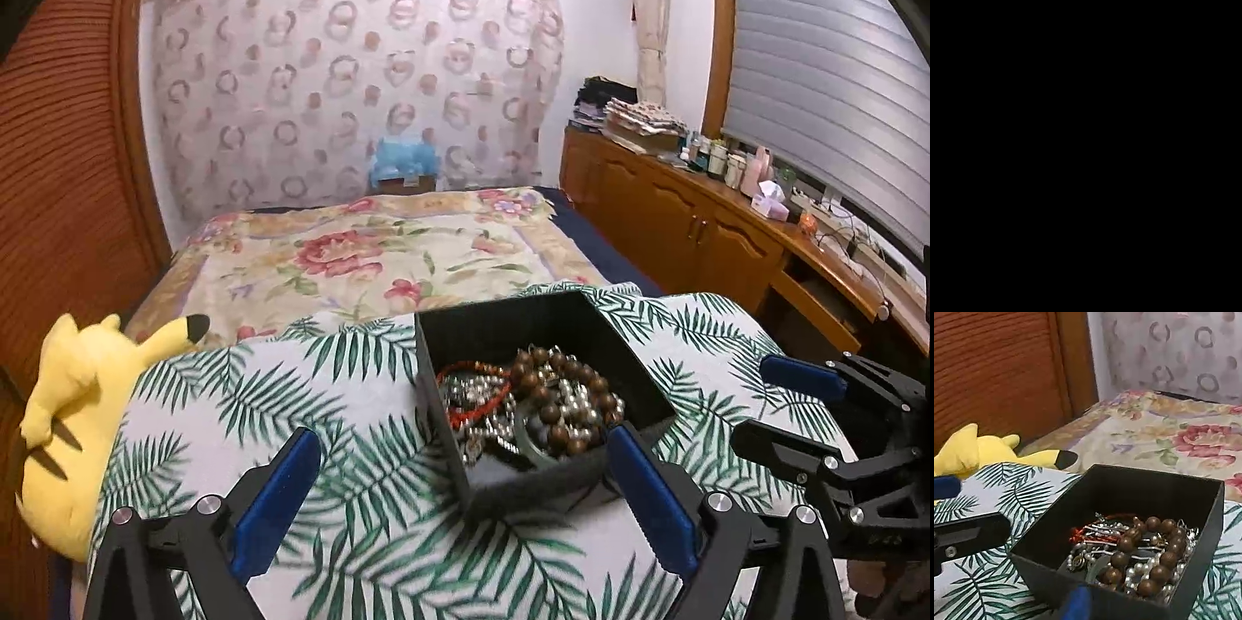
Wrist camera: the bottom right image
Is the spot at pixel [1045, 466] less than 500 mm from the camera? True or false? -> false
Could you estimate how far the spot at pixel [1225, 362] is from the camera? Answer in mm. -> 1829 mm
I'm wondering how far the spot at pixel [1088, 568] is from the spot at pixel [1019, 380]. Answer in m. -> 1.116 m
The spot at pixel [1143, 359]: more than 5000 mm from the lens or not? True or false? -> false
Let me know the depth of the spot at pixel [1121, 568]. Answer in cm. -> 22.3 cm
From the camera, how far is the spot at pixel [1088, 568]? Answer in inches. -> 9.8 in
